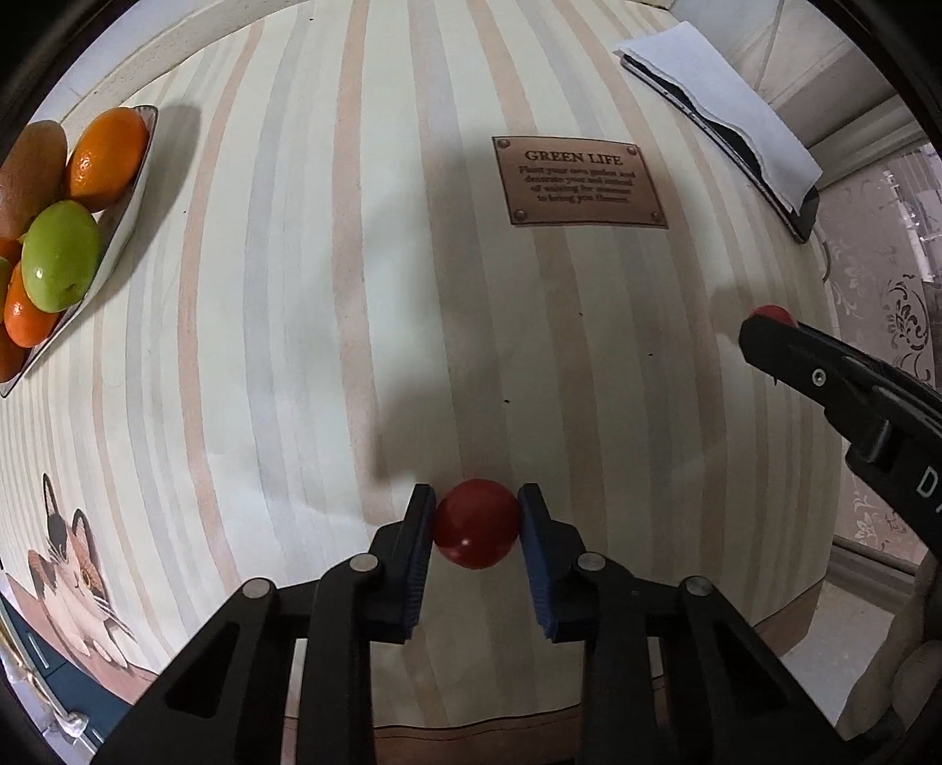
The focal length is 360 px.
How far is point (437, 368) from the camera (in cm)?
12.9
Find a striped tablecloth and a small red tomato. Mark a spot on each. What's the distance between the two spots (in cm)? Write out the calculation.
Striped tablecloth: pixel (295, 353), depth ≈ 12.6 cm
Small red tomato: pixel (476, 522), depth ≈ 10.8 cm
Offset across the image ≈ 8.9 cm
Depth offset = 12.6 - 10.8 = 1.8 cm
Straight-line distance = √(offset across the image² + depth offset²) = √(8.9² + 1.8²) = 9.1 cm
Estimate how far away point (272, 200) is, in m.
0.12
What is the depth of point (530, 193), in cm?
13.0
